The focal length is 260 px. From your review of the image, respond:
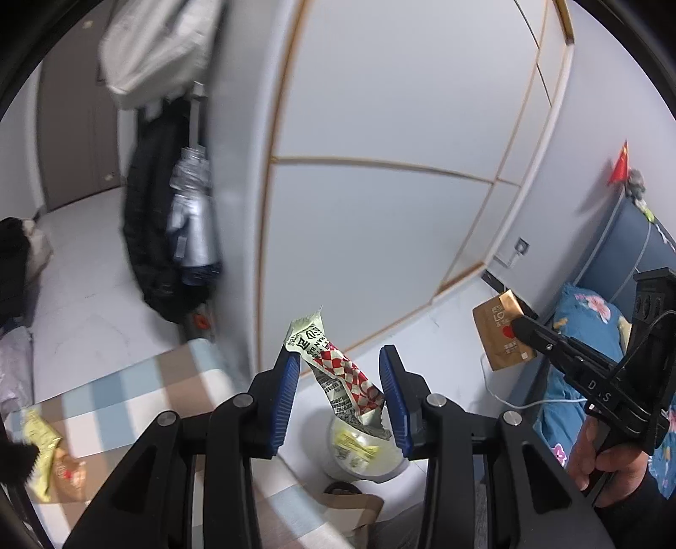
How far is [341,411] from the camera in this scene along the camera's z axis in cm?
10.9

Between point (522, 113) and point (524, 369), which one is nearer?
point (522, 113)

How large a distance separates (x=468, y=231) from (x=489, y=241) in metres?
0.580

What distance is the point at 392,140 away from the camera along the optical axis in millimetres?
324

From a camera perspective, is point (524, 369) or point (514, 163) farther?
point (524, 369)

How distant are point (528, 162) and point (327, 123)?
1169mm

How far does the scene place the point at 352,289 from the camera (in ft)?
1.755

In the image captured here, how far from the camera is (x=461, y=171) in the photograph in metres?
0.502

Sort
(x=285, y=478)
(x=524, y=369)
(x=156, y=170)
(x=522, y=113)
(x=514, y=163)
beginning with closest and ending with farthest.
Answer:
(x=285, y=478) → (x=156, y=170) → (x=522, y=113) → (x=514, y=163) → (x=524, y=369)

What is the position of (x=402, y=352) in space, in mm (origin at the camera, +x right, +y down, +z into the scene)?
(247, 247, 951)

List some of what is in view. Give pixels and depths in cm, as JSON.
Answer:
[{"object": "white trash bin", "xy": [363, 452], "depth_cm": 58.5}, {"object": "table", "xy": [140, 380], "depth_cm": 26.4}, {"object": "white wardrobe", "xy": [380, 210], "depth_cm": 42.0}]

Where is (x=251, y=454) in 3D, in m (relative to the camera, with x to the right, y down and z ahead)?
(-0.025, 0.050, 0.063)

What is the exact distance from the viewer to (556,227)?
1072 millimetres

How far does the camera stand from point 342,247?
0.420m

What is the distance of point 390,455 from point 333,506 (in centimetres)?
29.2

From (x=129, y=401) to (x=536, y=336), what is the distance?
1.475 ft

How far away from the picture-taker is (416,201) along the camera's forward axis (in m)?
0.471

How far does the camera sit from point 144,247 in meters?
0.357
